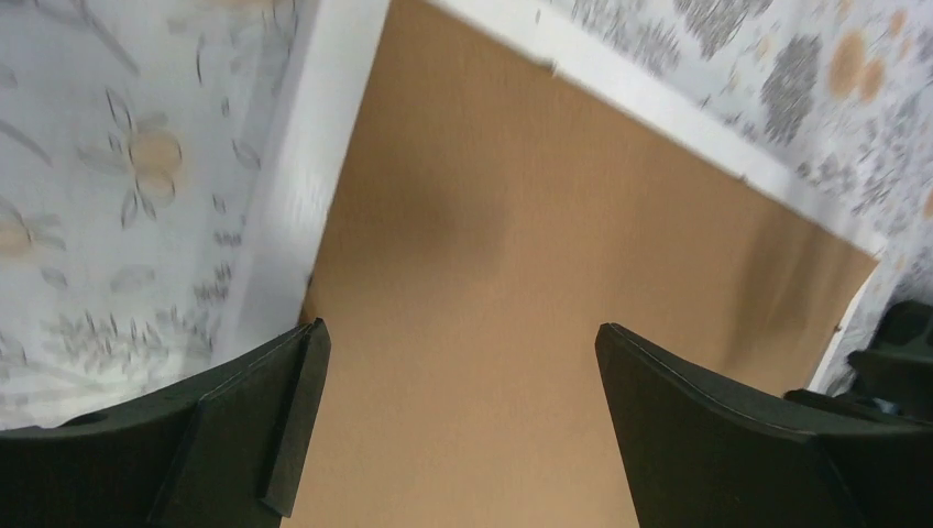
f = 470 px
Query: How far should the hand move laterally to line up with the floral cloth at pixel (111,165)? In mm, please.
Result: left 98 millimetres
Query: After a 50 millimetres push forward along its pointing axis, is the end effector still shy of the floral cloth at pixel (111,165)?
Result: no
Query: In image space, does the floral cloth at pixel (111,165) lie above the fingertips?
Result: yes
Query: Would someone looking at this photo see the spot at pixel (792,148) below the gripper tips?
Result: no
